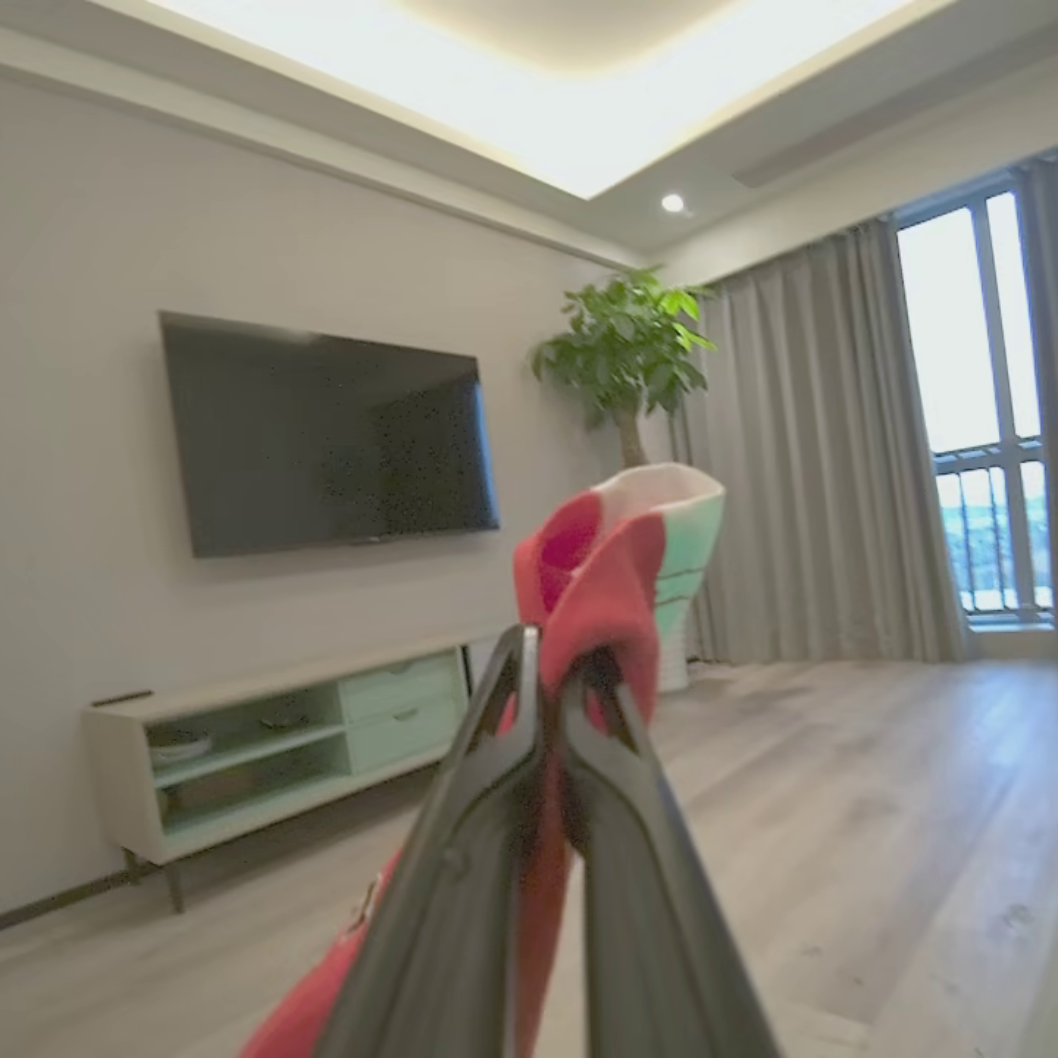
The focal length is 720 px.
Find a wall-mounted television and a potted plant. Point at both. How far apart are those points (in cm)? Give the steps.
Wall-mounted television: pixel (322, 432), depth ≈ 240.8 cm
Potted plant: pixel (625, 344), depth ≈ 315.4 cm
Difference across the image ≈ 121.9 cm
Depth difference = 315.4 - 240.8 = 74.6 cm
Total distance = √(difference across the image² + depth difference²) = √(121.9² + 74.6²) = 142.9 cm
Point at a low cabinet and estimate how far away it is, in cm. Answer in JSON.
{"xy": [265, 735], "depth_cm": 206.6}
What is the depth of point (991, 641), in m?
3.125
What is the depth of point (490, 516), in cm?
291.0
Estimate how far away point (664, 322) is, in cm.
320.2
